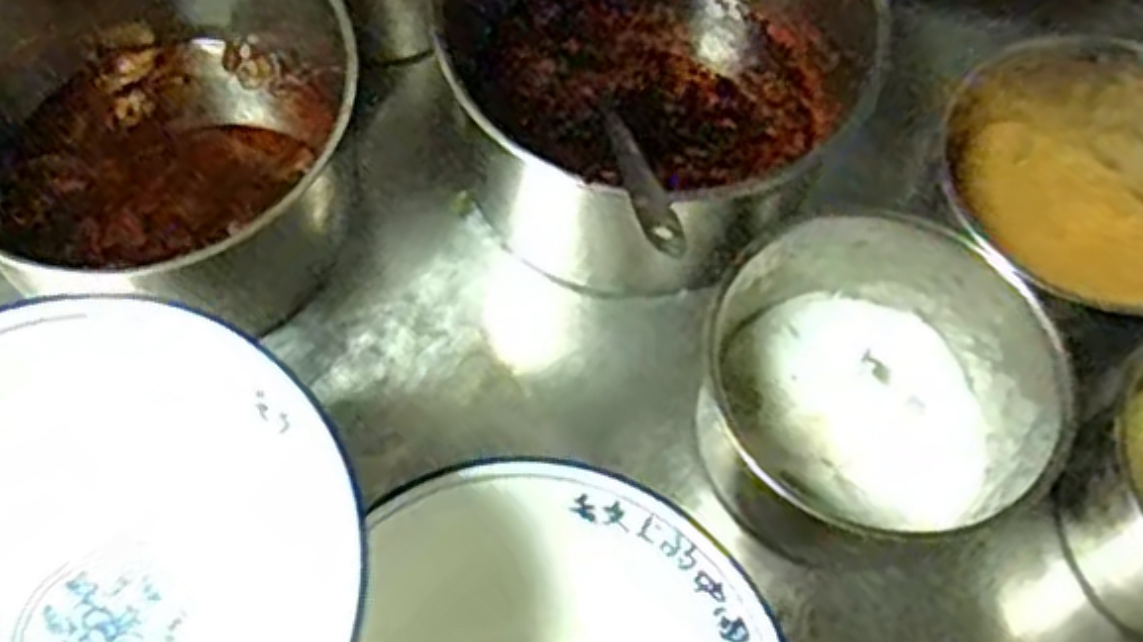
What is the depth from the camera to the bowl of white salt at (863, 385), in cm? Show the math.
Opposite edges: (696, 397), (1078, 395)
Real size parallel to the image plane ≈ 17.5 cm
Apparent size = √((1078 - 696)² + (397 - 395)²) = 382 px
Focal length ≈ 1220 px
Depth = focal length × real size / apparent size = 1220 × 17.5 / 382 = 55.9 cm
